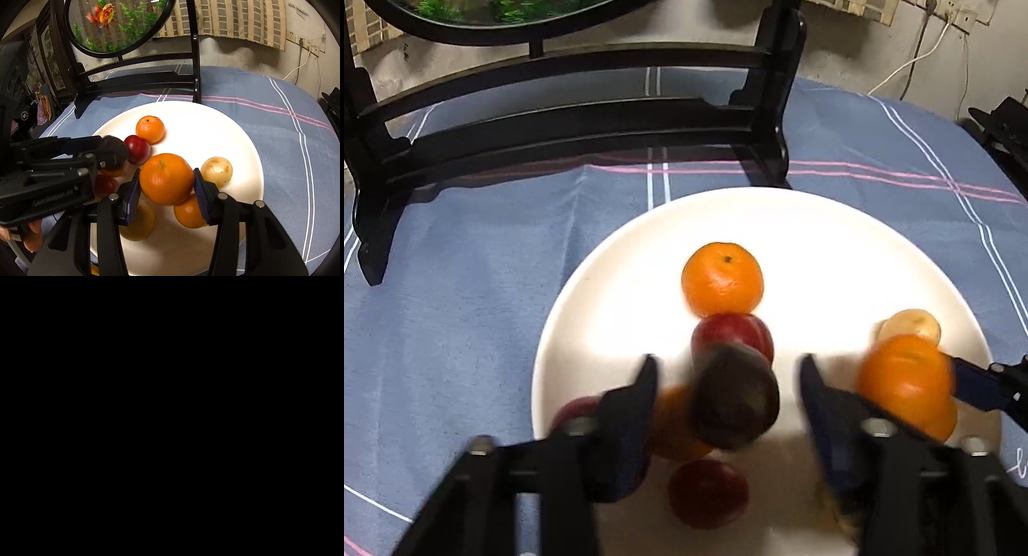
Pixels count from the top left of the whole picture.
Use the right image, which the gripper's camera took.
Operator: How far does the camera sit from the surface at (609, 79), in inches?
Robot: 14.3 inches
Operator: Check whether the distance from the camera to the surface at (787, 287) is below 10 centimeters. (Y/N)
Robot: N
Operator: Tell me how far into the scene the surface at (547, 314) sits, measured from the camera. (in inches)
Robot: 7.2 inches
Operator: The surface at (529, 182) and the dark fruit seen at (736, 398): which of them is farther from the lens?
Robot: The surface at (529, 182)
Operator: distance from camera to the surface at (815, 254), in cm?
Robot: 21.4 centimeters
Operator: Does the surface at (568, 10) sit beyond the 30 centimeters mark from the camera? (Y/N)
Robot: N
